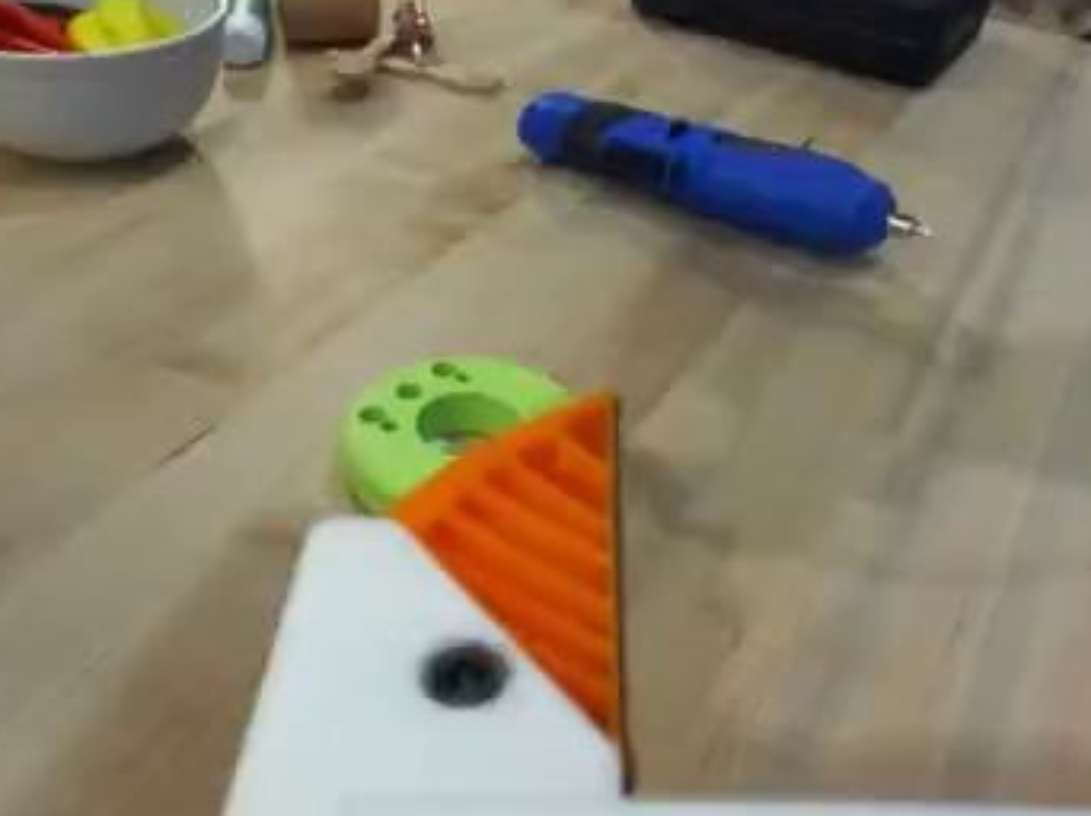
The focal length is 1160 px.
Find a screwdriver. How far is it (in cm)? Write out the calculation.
Location: (697, 167)
Endpoints: (699, 217), (725, 132)
Span in the image = sqrt((725 - 699)**2 + (217 - 132)**2) = 89 px
Actual span ~ 4.5 cm
Distance = focal length * actual span / span in the image = 1160 * 4.5 / 89 = 58.7 cm
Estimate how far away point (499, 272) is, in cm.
54.7
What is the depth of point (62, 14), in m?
0.63
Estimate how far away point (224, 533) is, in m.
0.39
